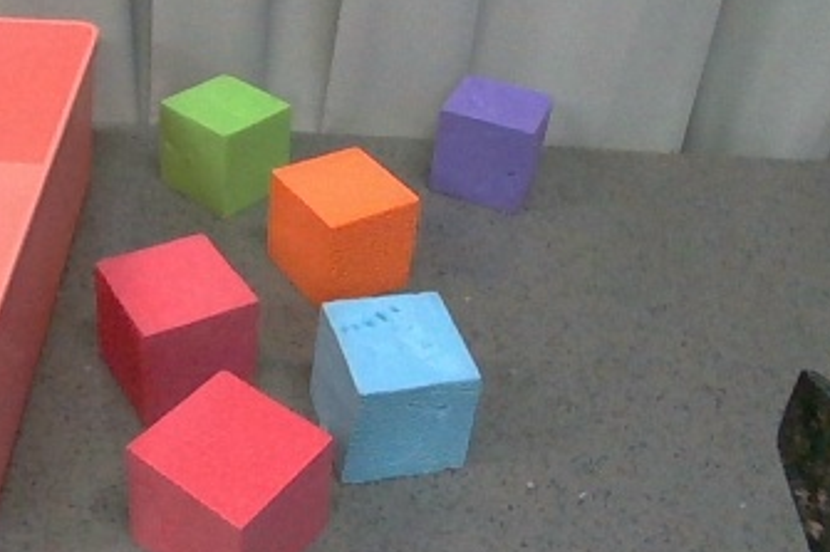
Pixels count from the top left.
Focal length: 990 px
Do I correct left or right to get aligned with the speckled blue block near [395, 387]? Right.
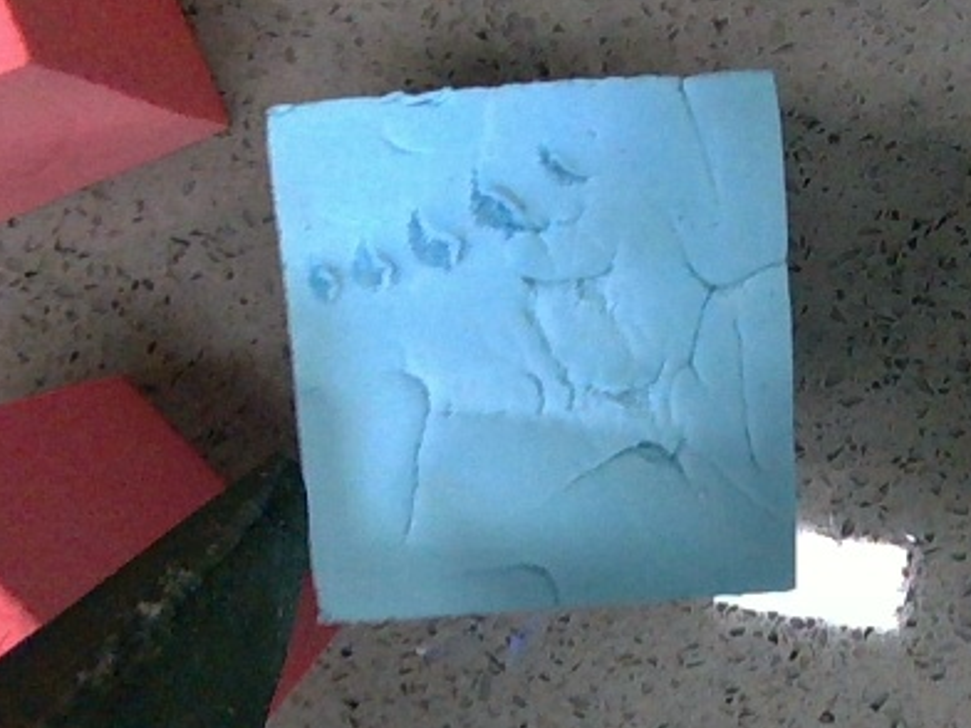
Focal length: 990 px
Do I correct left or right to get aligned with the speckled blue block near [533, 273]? Left.
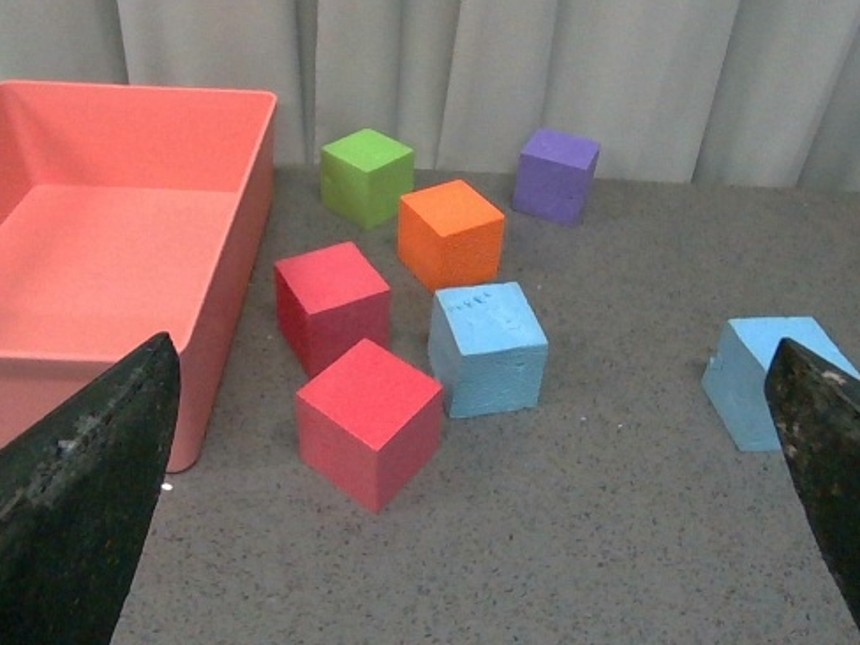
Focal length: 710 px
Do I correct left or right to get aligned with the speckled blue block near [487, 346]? Right.
